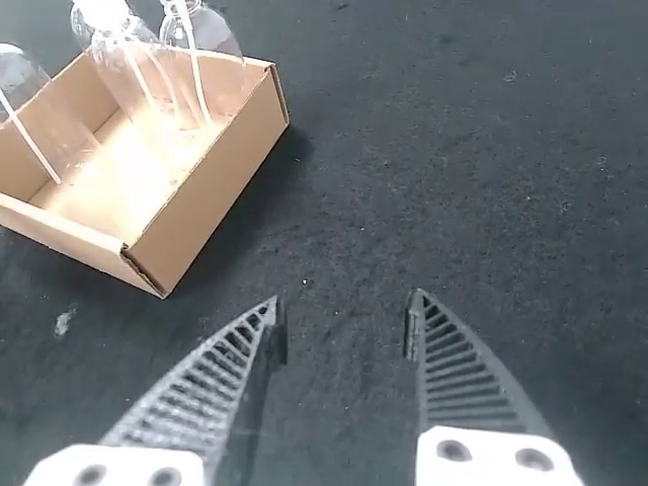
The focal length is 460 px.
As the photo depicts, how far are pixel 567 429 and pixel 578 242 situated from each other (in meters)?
0.09

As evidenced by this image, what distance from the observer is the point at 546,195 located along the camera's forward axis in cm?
24.7

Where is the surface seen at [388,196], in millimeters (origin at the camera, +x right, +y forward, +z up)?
(41, 263, 24)

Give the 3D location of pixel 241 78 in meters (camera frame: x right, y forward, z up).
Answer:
(-0.047, 0.283, 0.099)

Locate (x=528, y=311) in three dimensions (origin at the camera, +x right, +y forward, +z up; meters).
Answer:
(0.098, 0.215, -0.034)

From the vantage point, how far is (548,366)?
200 millimetres

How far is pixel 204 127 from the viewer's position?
1.016 feet

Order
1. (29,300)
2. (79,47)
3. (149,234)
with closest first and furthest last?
(149,234) → (29,300) → (79,47)

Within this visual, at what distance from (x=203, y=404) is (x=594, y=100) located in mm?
290

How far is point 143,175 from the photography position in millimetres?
306

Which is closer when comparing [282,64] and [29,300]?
[29,300]

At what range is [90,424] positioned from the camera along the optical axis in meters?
0.22

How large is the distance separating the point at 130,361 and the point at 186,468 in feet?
0.58

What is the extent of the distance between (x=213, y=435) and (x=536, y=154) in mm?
244

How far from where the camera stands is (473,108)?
289mm

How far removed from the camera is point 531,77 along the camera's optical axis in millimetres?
295

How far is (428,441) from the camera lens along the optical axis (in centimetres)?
7.8

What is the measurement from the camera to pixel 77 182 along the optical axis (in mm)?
313

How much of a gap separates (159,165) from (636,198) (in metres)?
0.28

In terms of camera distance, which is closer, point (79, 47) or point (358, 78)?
point (358, 78)

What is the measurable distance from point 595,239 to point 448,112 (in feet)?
0.38

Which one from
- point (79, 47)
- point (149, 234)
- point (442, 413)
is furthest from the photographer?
point (79, 47)

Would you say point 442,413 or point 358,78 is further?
point 358,78
